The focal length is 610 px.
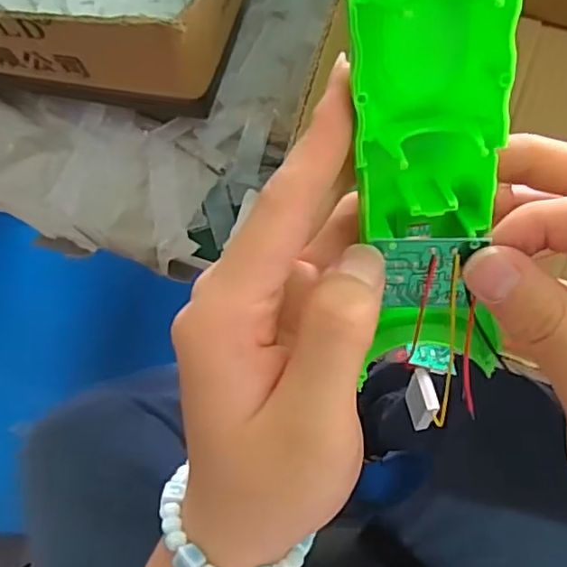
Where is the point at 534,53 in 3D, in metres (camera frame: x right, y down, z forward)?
(0.155, -0.141, 0.369)

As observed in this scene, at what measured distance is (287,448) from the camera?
161 mm

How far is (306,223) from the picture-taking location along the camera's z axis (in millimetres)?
162

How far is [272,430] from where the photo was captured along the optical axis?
16.1cm

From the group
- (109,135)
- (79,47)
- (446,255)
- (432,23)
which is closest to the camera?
(432,23)

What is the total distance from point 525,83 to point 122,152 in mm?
262

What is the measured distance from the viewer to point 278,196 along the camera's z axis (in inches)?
6.22

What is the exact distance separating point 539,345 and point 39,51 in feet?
1.053

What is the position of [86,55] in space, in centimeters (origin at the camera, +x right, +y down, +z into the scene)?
(-11.1, -12.9, 35.6)

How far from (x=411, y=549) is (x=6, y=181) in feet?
1.354

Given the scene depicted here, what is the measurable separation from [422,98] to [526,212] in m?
0.044

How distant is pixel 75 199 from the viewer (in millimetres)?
410

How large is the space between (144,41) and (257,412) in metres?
0.242

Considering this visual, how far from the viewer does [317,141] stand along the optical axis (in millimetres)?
159

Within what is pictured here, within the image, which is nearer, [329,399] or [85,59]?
[329,399]

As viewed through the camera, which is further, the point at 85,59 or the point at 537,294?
the point at 85,59

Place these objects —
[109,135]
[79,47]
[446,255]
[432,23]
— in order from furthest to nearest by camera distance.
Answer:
[109,135]
[79,47]
[446,255]
[432,23]

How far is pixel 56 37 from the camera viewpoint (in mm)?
346

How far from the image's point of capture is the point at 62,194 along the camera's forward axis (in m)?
0.411

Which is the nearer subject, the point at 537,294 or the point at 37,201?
the point at 537,294

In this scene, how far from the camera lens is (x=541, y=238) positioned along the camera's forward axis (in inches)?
6.66

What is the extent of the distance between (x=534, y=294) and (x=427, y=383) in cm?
11.1

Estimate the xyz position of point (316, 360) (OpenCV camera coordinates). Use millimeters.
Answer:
(9, 20, 157)
